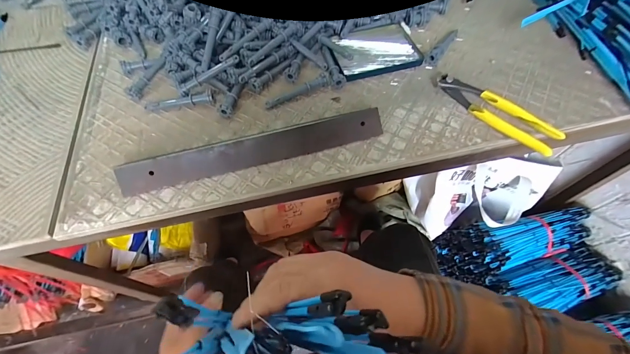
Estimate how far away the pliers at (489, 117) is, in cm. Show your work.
Edges: (440, 75), (561, 140)
Real size across the view ≈ 18.0 cm
Apparent size = √((561 - 440)² + (140 - 75)²) = 137 px
Focal length ≈ 290 px
Depth = focal length · real size / apparent size = 290 · 18.0 / 137 = 38.1 cm
